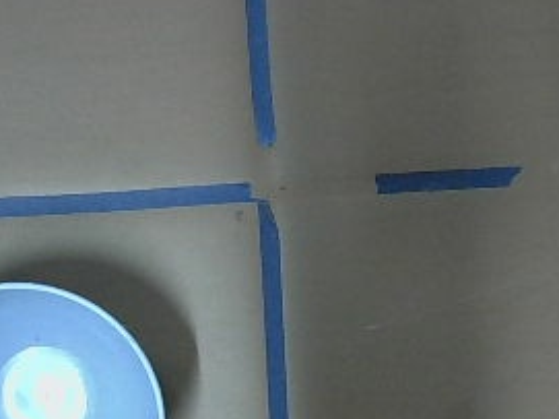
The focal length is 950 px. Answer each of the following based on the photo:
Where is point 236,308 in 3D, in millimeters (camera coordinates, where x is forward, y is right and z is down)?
(497, -23, 52)

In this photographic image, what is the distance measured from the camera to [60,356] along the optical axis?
0.492 metres

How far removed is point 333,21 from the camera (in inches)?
19.22

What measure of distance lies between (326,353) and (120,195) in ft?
0.445

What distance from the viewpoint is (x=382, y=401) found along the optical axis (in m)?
0.501

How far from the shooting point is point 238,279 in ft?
1.626

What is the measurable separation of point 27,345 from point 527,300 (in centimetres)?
26.1

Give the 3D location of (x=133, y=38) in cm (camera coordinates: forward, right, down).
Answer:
(48.6, -7.4, -8.6)

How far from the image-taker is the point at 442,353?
50.0cm

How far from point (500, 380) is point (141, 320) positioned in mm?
192

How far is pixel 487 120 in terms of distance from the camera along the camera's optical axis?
49.3 cm

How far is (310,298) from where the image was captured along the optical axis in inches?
19.56

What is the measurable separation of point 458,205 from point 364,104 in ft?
0.233

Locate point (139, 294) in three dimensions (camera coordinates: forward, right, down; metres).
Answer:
(0.496, -0.073, 0.044)

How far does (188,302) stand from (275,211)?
0.216 feet

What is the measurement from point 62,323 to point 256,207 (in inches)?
4.56

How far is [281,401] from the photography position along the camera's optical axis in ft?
1.643

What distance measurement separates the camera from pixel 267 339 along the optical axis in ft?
1.635
